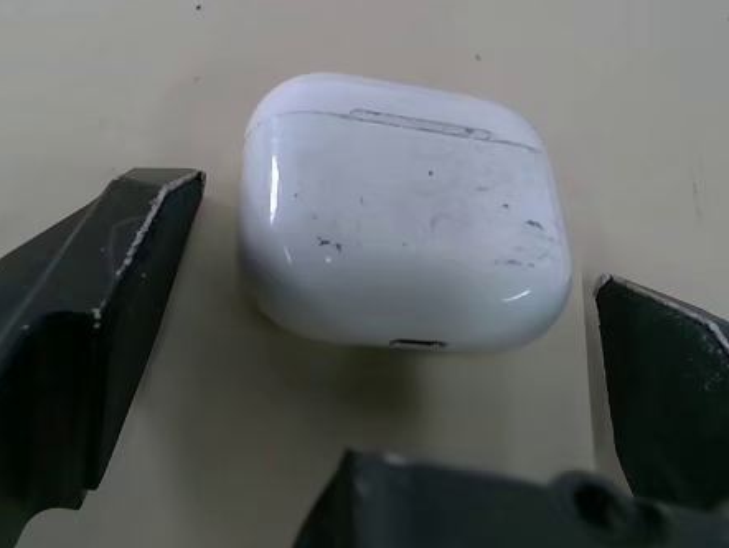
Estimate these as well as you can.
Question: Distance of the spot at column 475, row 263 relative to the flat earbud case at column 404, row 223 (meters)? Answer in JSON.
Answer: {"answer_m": 0.011}

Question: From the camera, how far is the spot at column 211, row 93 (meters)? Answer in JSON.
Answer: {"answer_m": 0.114}

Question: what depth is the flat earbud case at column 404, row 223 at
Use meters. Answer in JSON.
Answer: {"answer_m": 0.088}

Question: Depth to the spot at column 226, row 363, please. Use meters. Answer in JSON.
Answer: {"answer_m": 0.095}

